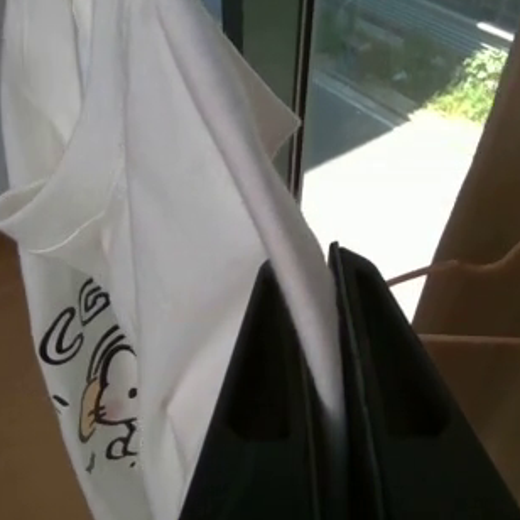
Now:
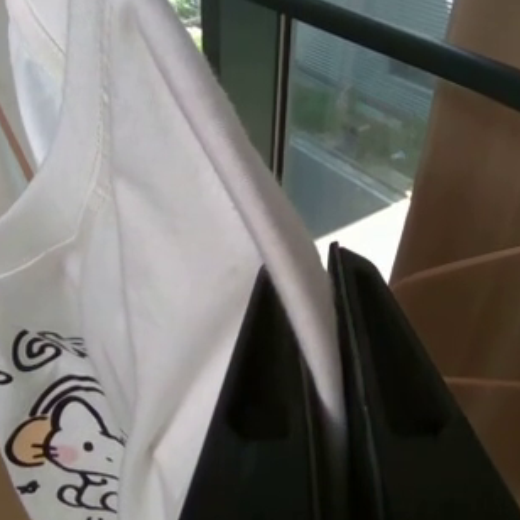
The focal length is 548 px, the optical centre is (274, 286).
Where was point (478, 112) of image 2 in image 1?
out of view
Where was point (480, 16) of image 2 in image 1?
out of view
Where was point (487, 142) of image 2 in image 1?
out of view
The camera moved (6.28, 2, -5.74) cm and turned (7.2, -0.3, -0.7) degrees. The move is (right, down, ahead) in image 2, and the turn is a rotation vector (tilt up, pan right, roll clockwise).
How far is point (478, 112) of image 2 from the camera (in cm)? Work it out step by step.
Same point in image 1: out of view, so can't triangulate
Depth ≈ 60.8 cm
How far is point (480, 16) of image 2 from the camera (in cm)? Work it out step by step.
Same point in image 1: out of view, so can't triangulate
Depth ≈ 54.9 cm
